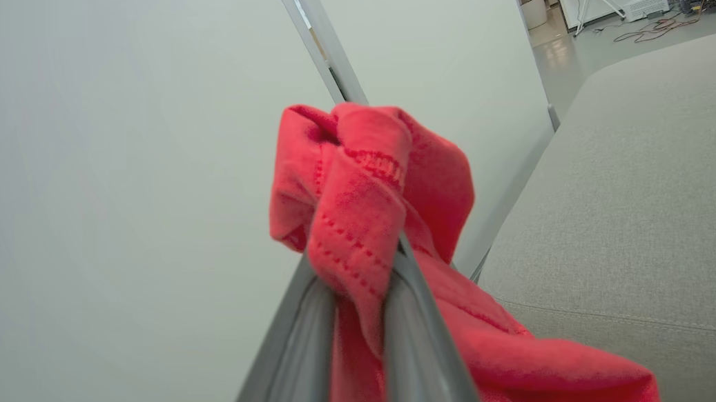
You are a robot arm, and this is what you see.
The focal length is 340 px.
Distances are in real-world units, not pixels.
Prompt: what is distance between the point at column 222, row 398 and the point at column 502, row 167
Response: 1.000 m

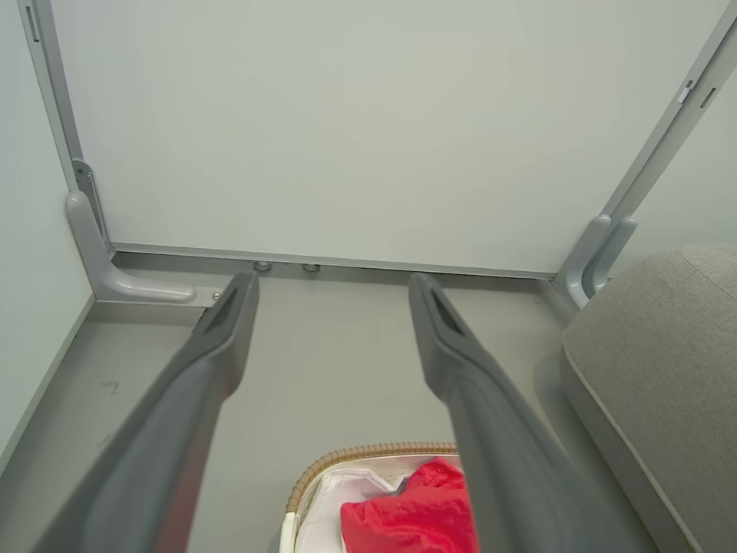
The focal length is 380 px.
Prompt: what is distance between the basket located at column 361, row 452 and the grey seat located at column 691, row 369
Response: 0.392 m

